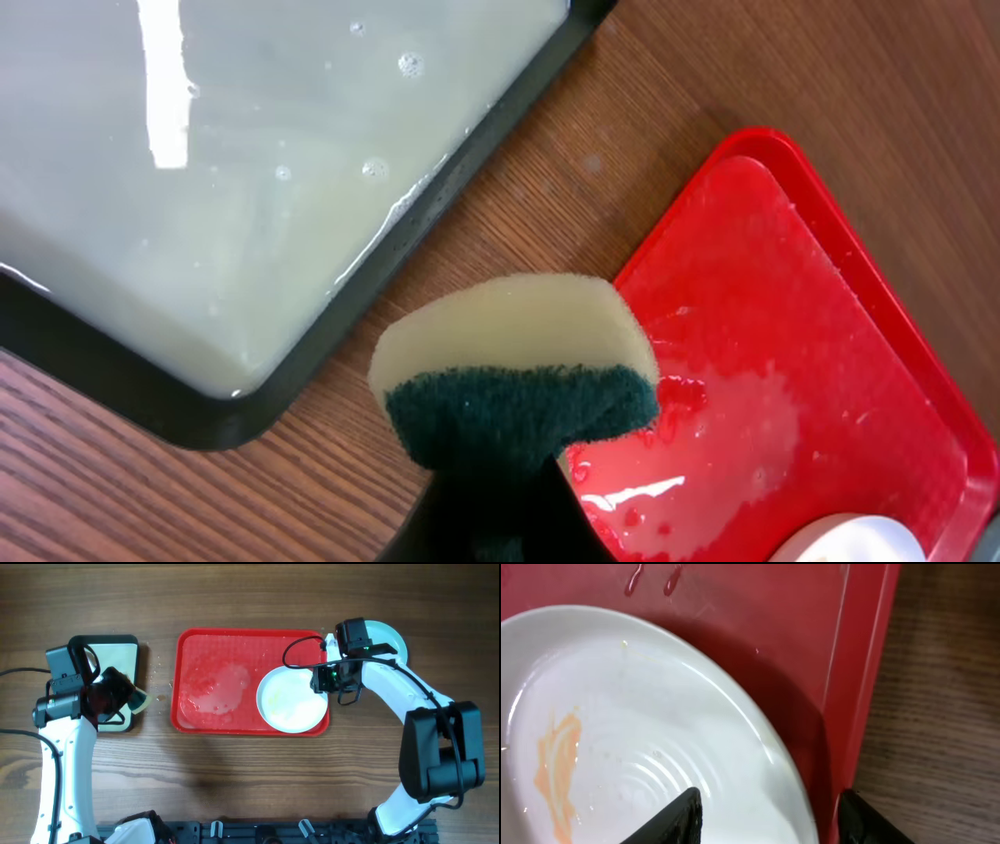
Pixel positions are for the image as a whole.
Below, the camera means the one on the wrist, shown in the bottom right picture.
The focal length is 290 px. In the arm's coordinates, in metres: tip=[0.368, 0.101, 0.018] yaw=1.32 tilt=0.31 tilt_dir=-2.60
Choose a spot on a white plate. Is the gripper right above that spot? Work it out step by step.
White plate: at (621, 715)
Spot straight below the gripper: (779, 776)
Offset right in the picture ≈ -0.071 m
Offset up in the picture ≈ 0.019 m
Picture right, in the arm's axes = (cos(yaw), sin(yaw)) = (cos(1.32), sin(1.32)) = (0.248, 0.969)
Picture up, in the arm's axes = (-sin(yaw), cos(yaw)) = (-0.969, 0.248)
Move = offset right × picture right + offset up × picture up = -0.071 × (0.248, 0.969) + 0.019 × (-0.969, 0.248) = (-0.036, -0.064) m
New position = tip + move = (0.368, 0.101) + (-0.036, -0.064) = (0.332, 0.037) m
Distance to move = √((-0.036)² + (-0.064)²) = 0.073 m
Lined up (within 0.02 m)? 0.073 ≥ 0.02, so no
